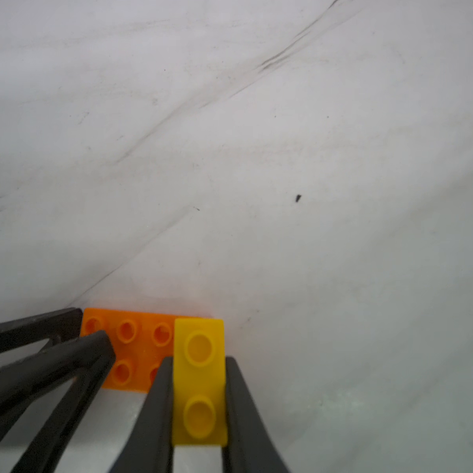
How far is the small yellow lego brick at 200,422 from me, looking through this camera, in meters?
Around 0.075 m.
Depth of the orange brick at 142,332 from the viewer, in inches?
Estimated at 4.5 in.
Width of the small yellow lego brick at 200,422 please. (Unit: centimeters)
1.6 cm wide.
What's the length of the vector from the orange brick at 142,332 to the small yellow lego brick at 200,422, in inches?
I get 1.9 in.
